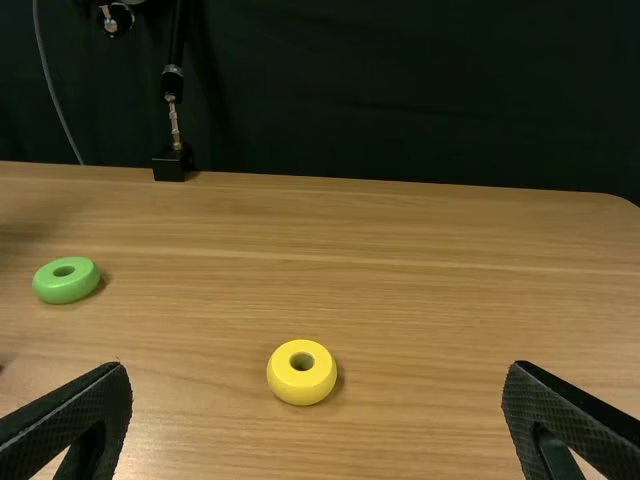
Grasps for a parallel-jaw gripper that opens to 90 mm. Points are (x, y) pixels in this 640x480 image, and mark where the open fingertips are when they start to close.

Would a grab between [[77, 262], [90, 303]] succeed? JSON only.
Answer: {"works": true}

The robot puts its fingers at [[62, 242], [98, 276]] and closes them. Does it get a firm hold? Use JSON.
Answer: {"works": false, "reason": "finger_hits_object"}

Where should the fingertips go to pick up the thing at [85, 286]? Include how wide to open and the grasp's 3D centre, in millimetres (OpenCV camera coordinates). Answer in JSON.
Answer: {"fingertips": [[22, 299], [112, 272]], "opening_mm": 74, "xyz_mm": [-226, 40, 356]}

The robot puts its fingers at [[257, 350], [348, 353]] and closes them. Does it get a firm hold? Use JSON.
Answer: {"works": false, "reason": "slips"}

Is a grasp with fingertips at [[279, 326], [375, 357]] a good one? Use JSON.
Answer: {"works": false, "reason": "misses"}

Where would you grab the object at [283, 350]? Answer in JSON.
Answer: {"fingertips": [[252, 377], [351, 381]]}

